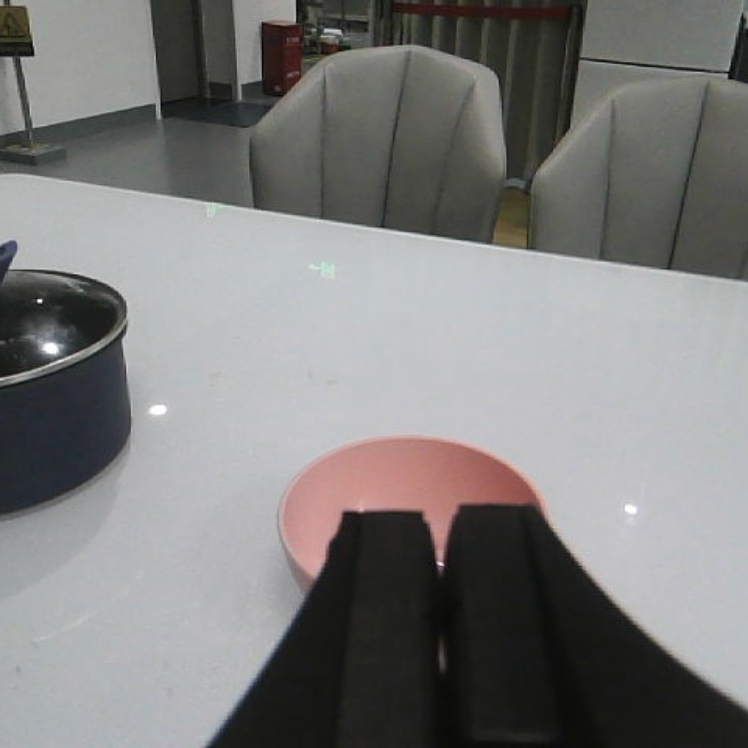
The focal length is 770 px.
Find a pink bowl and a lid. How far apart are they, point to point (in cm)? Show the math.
Pink bowl: at (421, 474), depth ~ 44.6 cm
Lid: at (24, 328), depth ~ 46.8 cm
Difference across the image ~ 25.6 cm
Depth difference = 46.8 - 44.6 = 2.2 cm
Total distance = sqrt(difference across the image**2 + depth difference**2) = sqrt(25.6**2 + 2.2**2) = 25.7 cm
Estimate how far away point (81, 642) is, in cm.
37.5
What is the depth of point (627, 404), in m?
0.61
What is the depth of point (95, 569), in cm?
41.9
